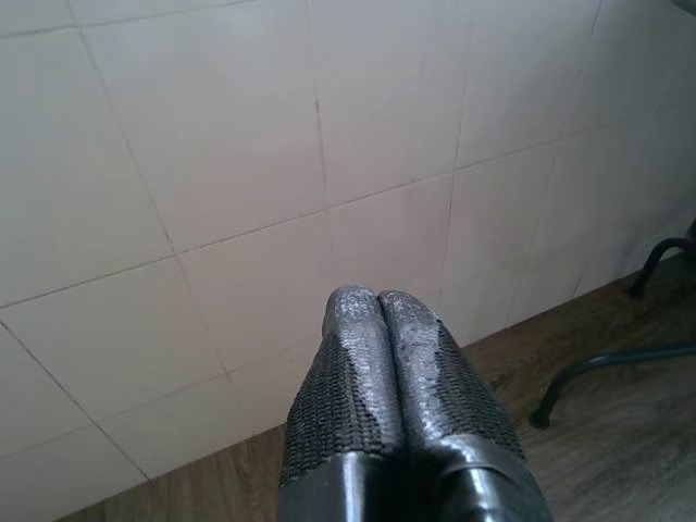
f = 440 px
Measured from the camera, the spot at pixel (137, 467) is 722 millimeters away.
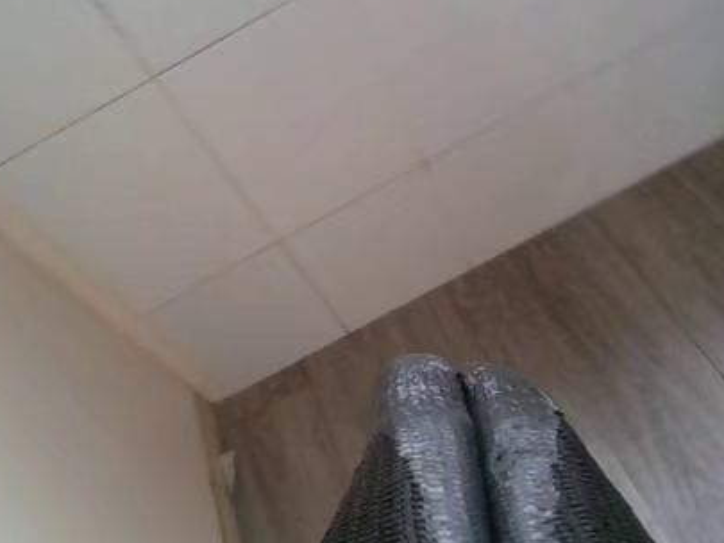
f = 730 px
Measured from the camera, the spot at pixel (633, 6) is 793 millimeters away.
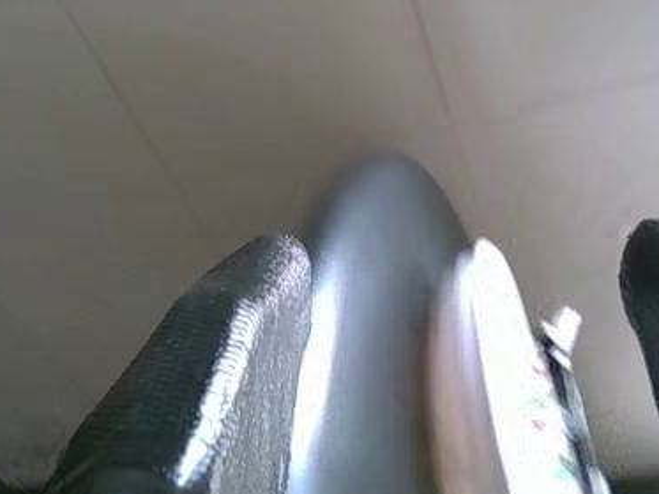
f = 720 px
Measured from the camera, the spot at pixel (553, 71) is 522 millimeters away.
